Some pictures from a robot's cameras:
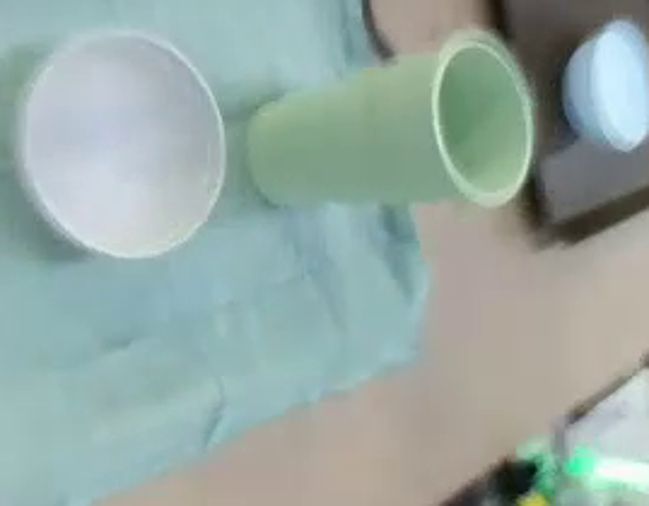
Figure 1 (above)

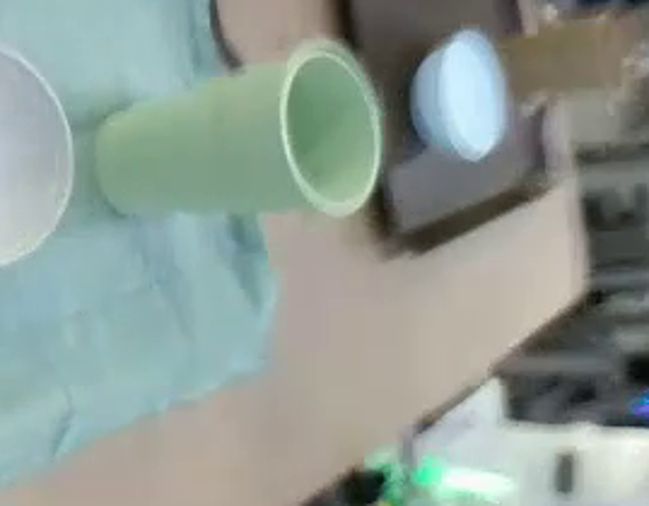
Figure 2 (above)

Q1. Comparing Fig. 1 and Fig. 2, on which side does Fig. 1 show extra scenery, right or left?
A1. Left

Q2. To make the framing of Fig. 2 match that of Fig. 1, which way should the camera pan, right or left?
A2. Left

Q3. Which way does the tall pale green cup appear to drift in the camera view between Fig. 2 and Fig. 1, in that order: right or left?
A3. Right

